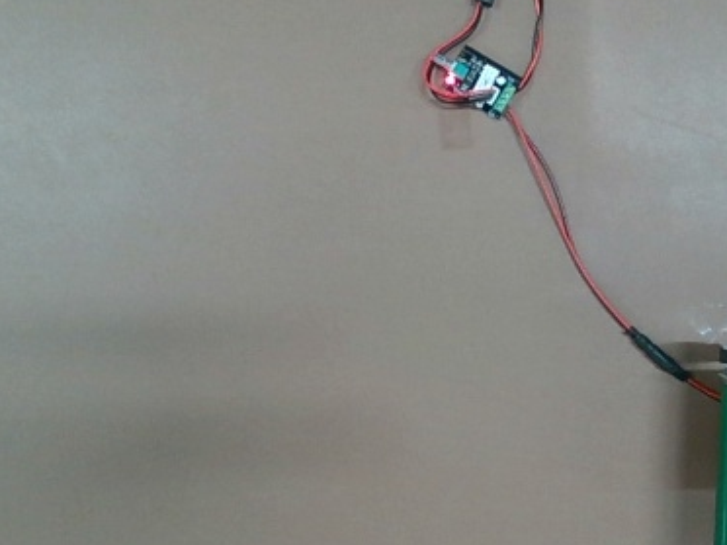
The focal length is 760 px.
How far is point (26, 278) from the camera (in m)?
0.571
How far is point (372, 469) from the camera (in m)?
0.592
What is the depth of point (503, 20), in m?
0.558
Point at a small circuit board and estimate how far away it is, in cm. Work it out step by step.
Position in the image: (473, 71)
Edges: (452, 63), (510, 99)
Size in pixels = √((510 − 452)² + (99 − 63)²) = 68 px
Actual size ≈ 5.0 cm
Depth = focal length × actual size / size in pixels = 760 × 5.0 / 68 = 55.9 cm
